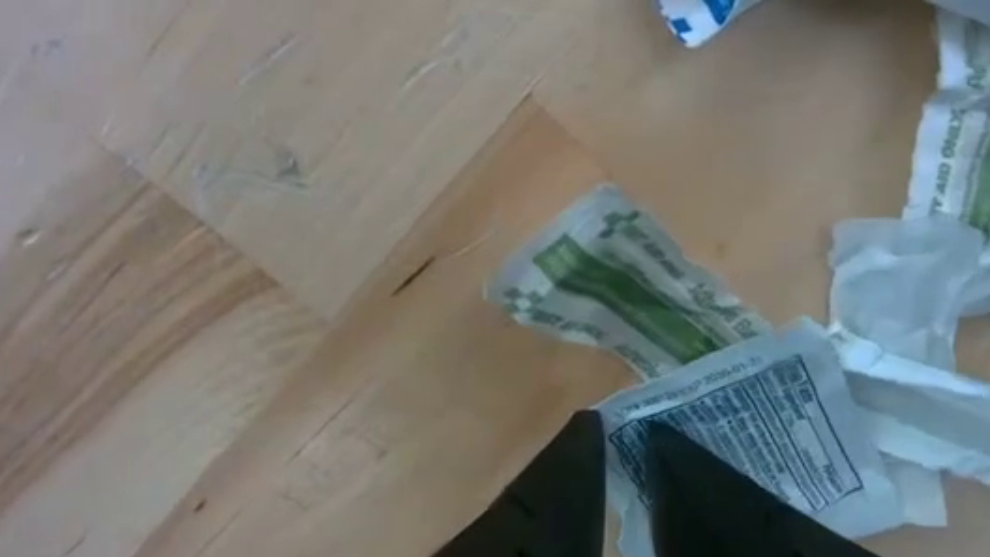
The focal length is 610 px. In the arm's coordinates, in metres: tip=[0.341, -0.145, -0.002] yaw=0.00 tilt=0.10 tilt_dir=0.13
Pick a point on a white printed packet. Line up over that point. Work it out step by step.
White printed packet: at (756, 402)
Spot straight below the gripper: (624, 449)
Error right in the image ≈ 0.016 m
Error up in the image ≈ 0.017 m
Image right, in the arm's axes = (cos(yaw), sin(yaw)) = (cos(0.00), sin(0.00)) = (1.000, 0.000)
Image up, in the arm's axes = (-sin(yaw), cos(yaw)) = (0.000, 1.000)
Move = error right × image right + error up × image up = 0.016 × (1.000, 0.000) + 0.017 × (0.000, 1.000) = (0.016, 0.017) m
Goal = tip + move = (0.341, -0.145) + (0.016, 0.017) = (0.357, -0.128) m
Length of the move = √(0.016² + 0.017²) = 0.023 m
Lined up before the move (within 0.02 m)? 0.023 ≥ 0.02, so no
